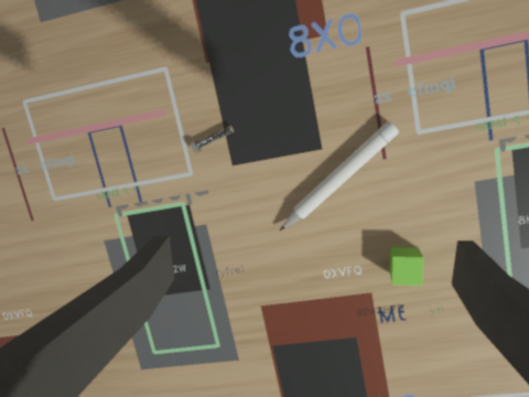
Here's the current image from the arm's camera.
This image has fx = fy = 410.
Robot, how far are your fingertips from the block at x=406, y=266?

approximately 127 millimetres

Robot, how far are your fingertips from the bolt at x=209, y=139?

approximately 151 millimetres

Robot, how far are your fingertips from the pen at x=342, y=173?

approximately 119 millimetres

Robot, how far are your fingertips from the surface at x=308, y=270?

approximately 141 millimetres

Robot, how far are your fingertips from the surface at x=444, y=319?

approximately 175 millimetres

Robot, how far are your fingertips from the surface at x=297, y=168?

approximately 131 millimetres

